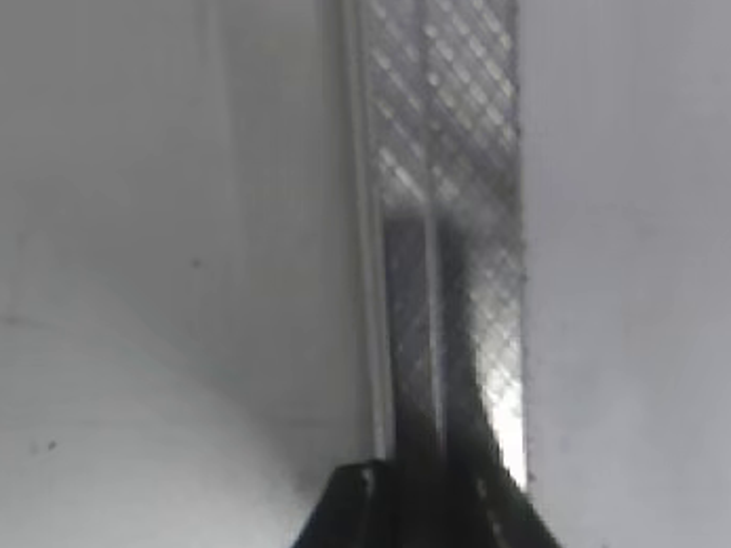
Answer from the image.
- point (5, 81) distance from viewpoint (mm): 108
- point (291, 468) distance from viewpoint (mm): 124
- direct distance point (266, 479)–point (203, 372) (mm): 16
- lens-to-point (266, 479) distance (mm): 124
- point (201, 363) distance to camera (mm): 119
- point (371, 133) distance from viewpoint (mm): 110
